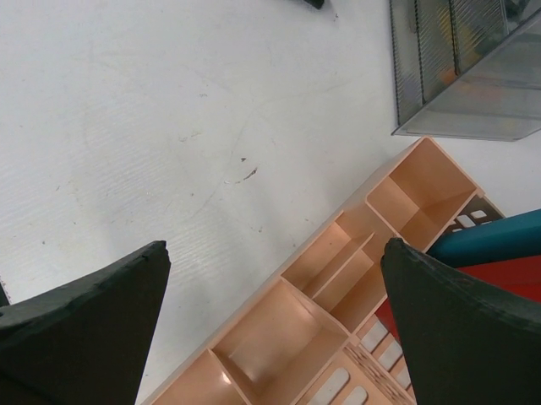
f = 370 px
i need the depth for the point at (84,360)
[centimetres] Its depth is about 8.5 cm.
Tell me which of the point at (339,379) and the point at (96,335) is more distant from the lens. The point at (339,379) sits farther back.
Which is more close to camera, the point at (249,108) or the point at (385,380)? The point at (385,380) is closer to the camera.
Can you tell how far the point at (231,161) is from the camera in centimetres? About 36.1 cm from the camera.
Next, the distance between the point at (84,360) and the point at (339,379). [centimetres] Best guess: 29.2 cm.
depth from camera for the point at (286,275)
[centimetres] 32.5 cm or so.
